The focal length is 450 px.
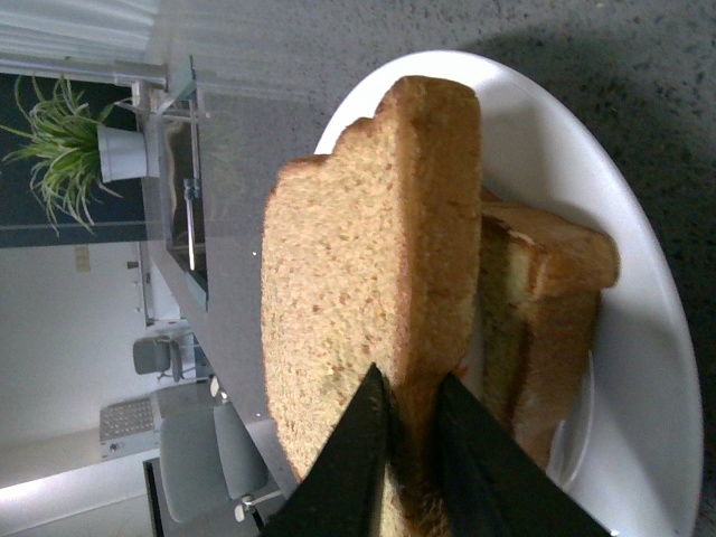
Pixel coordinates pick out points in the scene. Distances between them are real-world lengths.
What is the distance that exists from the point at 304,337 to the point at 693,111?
0.11 m

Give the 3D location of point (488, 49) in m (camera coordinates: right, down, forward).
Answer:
(0.043, -0.074, 0.146)

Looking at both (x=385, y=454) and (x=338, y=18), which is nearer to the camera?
(x=385, y=454)

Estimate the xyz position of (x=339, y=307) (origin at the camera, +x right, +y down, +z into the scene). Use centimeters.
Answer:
(-0.5, 0.8, 11.2)

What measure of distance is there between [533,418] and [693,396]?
34 mm

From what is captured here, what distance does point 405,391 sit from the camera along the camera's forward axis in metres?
0.08

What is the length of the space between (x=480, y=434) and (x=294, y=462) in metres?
0.10

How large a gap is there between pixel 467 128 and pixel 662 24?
6.2 centimetres

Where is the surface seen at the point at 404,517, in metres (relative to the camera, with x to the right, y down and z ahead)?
(0.009, 0.047, 0.086)

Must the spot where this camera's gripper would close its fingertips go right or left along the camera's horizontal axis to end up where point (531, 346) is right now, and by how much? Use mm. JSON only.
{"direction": "right", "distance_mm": 29}

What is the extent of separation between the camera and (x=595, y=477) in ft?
0.36

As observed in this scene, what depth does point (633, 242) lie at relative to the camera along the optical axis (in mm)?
89

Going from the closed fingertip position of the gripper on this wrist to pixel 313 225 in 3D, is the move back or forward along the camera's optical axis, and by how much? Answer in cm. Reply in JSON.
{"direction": "forward", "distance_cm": 2.3}

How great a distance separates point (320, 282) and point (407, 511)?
61 millimetres

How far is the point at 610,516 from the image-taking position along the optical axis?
105 mm

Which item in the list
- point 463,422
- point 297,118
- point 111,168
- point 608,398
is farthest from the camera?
point 111,168

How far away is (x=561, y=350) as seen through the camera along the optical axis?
10.1 centimetres

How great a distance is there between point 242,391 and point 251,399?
0.129ft

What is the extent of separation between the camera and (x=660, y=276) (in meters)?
0.09

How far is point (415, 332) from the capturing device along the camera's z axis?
0.08 meters

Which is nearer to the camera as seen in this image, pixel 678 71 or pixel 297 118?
pixel 678 71

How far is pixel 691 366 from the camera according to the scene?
8.4 cm

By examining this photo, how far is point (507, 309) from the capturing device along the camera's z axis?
0.329 ft

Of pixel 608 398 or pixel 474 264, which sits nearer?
pixel 474 264

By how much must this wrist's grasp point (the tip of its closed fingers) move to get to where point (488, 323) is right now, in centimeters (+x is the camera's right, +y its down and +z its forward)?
(2.4, -1.0, 0.8)

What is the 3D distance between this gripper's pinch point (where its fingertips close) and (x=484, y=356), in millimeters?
27

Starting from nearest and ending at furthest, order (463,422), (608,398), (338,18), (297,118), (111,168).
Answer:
1. (463,422)
2. (608,398)
3. (338,18)
4. (297,118)
5. (111,168)
